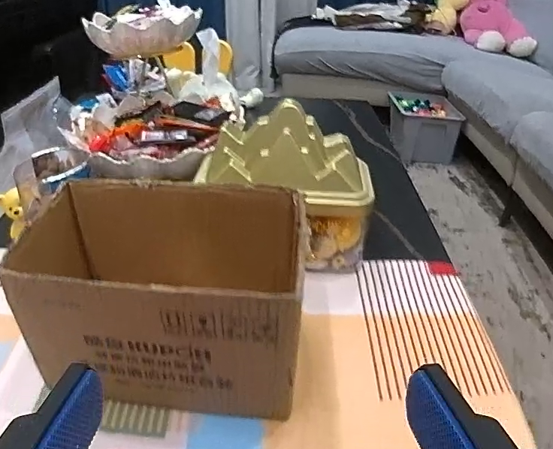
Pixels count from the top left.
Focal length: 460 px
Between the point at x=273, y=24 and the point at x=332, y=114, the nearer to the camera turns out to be the point at x=332, y=114.
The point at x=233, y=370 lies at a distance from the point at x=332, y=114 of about 838 millimeters.
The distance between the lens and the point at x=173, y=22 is 647 millimeters.
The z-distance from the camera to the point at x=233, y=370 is 336 millimeters.
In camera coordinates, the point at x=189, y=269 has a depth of 469 millimeters.
